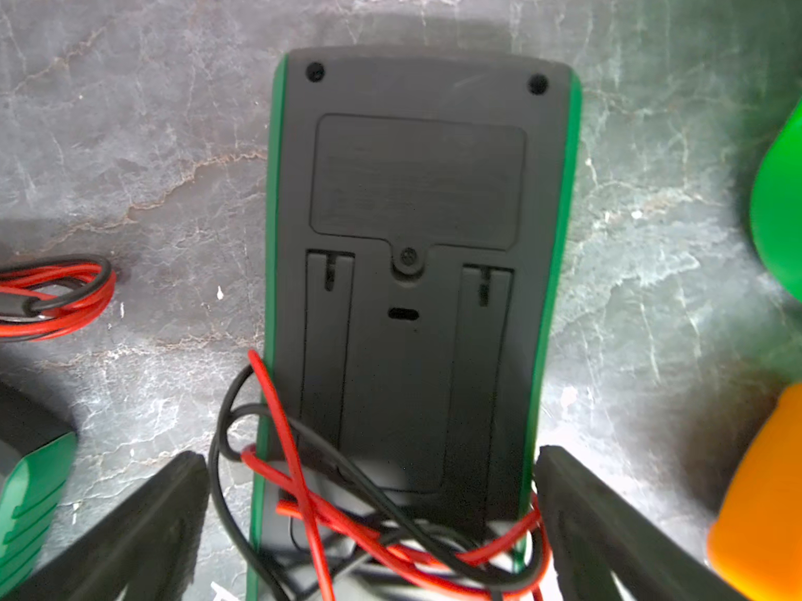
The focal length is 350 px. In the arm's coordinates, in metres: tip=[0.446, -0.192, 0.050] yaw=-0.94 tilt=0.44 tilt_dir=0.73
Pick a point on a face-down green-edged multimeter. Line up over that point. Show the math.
Face-down green-edged multimeter: at (419, 245)
Going straight down, the gripper lands at: (371, 472)
Offset right in the picture ≈ 0.013 m
Offset up in the picture ≈ 0.057 m
Picture right, in the arm's axes = (cos(yaw), sin(yaw)) = (cos(-0.94), sin(-0.94)) = (0.590, -0.808)
Picture up, in the arm's axes = (-sin(yaw), cos(yaw)) = (0.808, 0.590)
Move = offset right * picture right + offset up * picture up = 0.013 * (0.590, -0.808) + 0.057 * (0.808, 0.590) = (0.054, 0.023) m
New position = tip + move = (0.446, -0.192) + (0.054, 0.023) = (0.500, -0.169) m
Distance to move = sqrt(0.054^2 + 0.023^2) = 0.059 m
Already lined up (within 0.02 m)? 0.059 >= 0.02, so no
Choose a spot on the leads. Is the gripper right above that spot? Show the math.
Leads: at (359, 544)
Going straight down, the gripper lands at: (371, 472)
Offset right in the picture ≈ -0.003 m
Offset up in the picture ≈ -0.015 m
Picture right, in the arm's axes = (cos(yaw), sin(yaw)) = (cos(-0.94), sin(-0.94)) = (0.590, -0.808)
Picture up, in the arm's axes = (-sin(yaw), cos(yaw)) = (0.808, 0.590)
Move = offset right * picture right + offset up * picture up = -0.003 * (0.590, -0.808) + (-0.015) * (0.808, 0.590) = (-0.014, -0.006) m
New position = tip + move = (0.446, -0.192) + (-0.014, -0.006) = (0.432, -0.198) m
Distance to move = sqrt((-0.014)^2 + (-0.006)^2) = 0.015 m
Lined up (within 0.02 m)? 0.015 < 0.02, so yes
